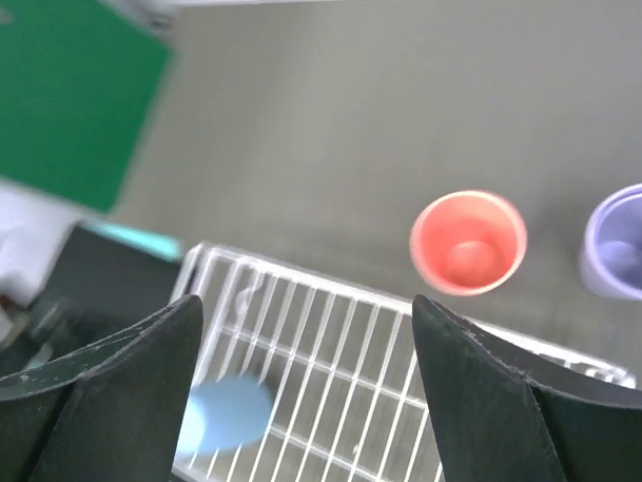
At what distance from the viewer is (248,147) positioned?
0.62 metres

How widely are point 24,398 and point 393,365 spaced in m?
0.44

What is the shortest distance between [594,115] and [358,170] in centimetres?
26.7

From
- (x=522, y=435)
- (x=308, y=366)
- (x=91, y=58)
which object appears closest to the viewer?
(x=522, y=435)

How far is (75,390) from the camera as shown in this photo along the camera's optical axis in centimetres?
6.8

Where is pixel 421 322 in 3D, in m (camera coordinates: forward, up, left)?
(0.136, -0.027, -0.033)

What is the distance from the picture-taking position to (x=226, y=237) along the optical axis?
59.7 cm

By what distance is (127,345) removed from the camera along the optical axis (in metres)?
0.09

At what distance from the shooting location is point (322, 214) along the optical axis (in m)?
0.55

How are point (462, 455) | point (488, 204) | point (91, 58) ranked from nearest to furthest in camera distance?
point (462, 455) → point (488, 204) → point (91, 58)

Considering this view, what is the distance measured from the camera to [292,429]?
49.2 centimetres

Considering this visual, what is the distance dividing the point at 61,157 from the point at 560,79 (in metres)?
0.68

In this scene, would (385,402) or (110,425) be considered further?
(385,402)

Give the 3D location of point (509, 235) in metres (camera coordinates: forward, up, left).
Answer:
(0.367, 0.005, -0.167)

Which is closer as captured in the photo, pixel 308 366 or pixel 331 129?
pixel 308 366

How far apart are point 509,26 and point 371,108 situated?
0.19 metres

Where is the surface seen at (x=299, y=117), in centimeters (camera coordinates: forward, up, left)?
(59.7, 17.7, 3.1)

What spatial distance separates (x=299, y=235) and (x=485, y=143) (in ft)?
0.83

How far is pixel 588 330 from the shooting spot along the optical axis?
15.86 inches

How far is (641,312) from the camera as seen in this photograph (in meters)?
0.39

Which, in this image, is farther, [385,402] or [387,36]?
[387,36]

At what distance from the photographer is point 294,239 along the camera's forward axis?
55.3 centimetres

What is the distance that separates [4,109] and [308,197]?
42.7cm
